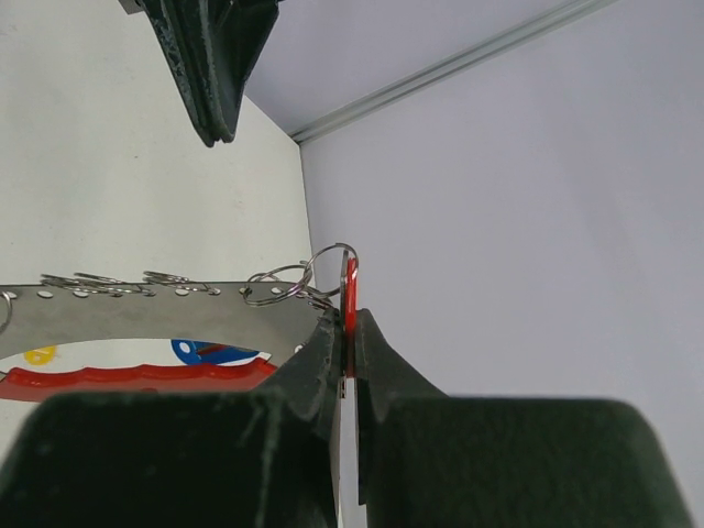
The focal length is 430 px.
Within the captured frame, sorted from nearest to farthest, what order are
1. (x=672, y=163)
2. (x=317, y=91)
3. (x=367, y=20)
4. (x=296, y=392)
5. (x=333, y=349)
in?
(x=296, y=392), (x=333, y=349), (x=672, y=163), (x=367, y=20), (x=317, y=91)

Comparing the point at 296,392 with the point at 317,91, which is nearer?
the point at 296,392

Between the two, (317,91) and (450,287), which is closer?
(450,287)

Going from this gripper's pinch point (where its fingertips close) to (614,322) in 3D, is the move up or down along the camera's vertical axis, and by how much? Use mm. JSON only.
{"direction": "down", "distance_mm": 67}

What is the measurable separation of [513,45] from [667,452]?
76.5 cm

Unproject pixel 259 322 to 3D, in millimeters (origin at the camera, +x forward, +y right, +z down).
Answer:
(151, -33, 20)

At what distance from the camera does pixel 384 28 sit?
81.9cm

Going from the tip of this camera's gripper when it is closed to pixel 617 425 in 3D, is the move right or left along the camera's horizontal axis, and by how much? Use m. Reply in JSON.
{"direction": "right", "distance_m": 0.022}

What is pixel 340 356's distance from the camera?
3.90 inches

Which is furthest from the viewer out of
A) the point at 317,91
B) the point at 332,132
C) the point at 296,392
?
the point at 332,132

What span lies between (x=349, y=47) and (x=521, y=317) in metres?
0.611

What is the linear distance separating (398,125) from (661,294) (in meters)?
0.586

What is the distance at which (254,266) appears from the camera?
69.9 cm

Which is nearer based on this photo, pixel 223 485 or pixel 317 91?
pixel 223 485

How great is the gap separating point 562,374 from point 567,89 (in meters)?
0.515

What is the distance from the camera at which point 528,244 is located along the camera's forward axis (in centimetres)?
73.8

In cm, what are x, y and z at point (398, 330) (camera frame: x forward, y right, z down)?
(80.0, 8.4, 11.8)

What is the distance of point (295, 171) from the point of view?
0.948m

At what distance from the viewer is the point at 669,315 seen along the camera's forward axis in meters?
0.618

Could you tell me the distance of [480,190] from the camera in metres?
0.806

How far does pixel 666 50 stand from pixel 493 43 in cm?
30.0

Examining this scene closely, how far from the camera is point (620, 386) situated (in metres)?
0.622

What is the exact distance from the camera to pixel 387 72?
0.917 meters

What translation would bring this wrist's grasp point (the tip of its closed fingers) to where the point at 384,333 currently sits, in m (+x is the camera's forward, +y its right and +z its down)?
(0.661, 0.059, 0.109)

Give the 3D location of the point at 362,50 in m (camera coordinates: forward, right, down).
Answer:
(0.856, 0.018, -0.436)

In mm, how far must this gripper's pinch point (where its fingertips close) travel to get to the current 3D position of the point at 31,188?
407

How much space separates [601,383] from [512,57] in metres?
0.638
